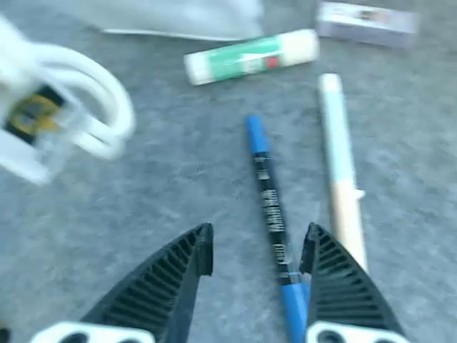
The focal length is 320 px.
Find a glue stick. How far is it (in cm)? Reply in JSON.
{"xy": [293, 48], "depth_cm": 20.3}
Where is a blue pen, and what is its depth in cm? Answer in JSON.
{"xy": [294, 289], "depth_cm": 17.0}
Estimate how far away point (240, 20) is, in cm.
22.5
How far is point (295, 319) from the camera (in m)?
0.17
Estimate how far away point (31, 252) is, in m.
0.19
